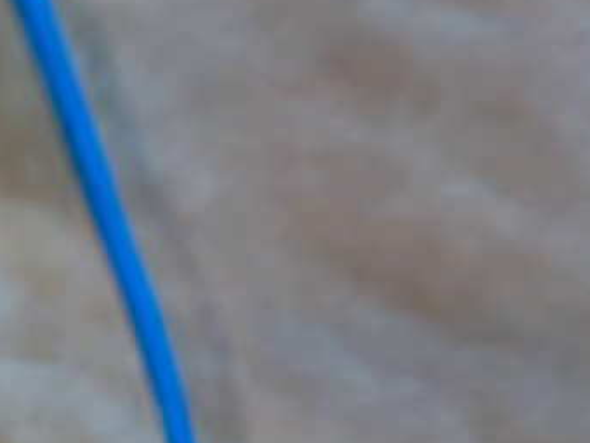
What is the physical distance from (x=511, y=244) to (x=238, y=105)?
0.072m

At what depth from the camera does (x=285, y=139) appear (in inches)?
9.72

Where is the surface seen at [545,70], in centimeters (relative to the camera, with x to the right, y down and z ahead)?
(5.5, -3.3, 22.9)

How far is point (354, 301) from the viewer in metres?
0.261

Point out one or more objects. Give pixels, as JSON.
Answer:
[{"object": "cable", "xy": [92, 176]}]

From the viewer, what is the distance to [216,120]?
0.815 feet

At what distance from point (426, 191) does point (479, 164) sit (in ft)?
0.047

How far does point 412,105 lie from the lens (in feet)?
0.780

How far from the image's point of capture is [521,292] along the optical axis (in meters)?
0.252

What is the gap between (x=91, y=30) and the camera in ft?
0.800

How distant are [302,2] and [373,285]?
71 millimetres

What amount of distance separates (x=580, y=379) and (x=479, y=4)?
0.319ft

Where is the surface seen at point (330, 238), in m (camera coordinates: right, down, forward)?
(0.009, 0.004, 0.255)

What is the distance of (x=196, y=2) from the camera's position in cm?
23.7

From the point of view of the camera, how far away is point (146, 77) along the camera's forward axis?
0.809 ft
